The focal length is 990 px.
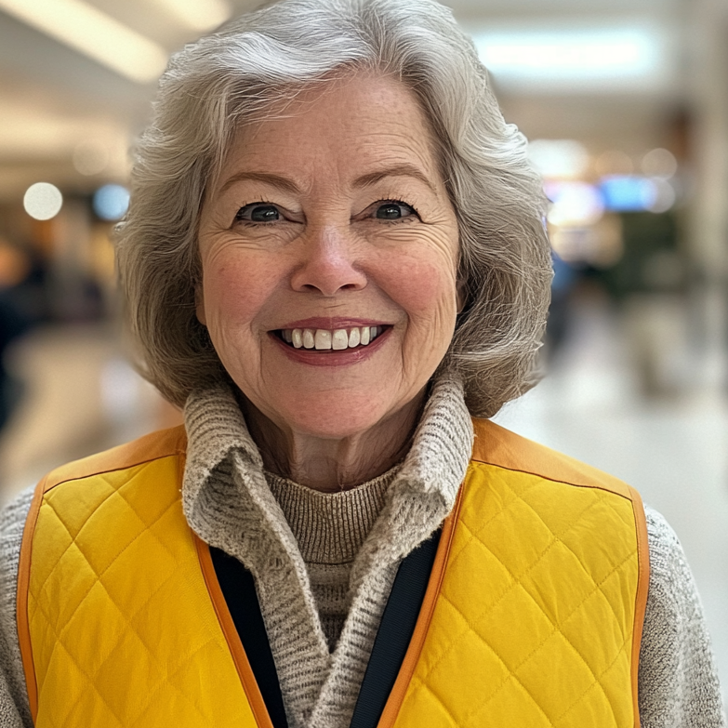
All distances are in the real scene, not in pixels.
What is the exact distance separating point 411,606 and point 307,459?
0.72ft

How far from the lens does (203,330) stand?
4.14 ft

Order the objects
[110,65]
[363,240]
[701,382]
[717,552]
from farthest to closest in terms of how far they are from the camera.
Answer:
[701,382]
[110,65]
[717,552]
[363,240]

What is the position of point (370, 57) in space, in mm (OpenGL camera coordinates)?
(7, 326, -1058)

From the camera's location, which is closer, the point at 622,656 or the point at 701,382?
the point at 622,656

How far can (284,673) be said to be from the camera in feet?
3.57

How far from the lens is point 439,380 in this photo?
47.6 inches

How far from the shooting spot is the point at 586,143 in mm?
21622

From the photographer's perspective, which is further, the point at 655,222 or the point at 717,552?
the point at 655,222

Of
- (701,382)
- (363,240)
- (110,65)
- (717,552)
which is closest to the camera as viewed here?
(363,240)

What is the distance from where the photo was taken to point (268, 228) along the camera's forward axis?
3.48ft

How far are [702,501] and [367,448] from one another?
5.92m

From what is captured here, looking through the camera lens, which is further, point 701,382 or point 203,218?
point 701,382

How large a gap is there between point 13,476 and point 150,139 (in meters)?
5.62

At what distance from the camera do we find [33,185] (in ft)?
21.2

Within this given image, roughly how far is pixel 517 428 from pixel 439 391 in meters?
0.37

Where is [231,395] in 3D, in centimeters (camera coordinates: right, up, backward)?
(-16, -4, -121)

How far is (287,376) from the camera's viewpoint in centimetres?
108

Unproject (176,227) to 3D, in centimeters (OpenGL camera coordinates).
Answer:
(-22, 16, -118)

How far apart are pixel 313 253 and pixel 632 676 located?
1.88 ft

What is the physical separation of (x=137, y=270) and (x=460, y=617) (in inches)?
22.1

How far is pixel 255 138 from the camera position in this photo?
1057mm

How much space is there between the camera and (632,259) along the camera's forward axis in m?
12.5
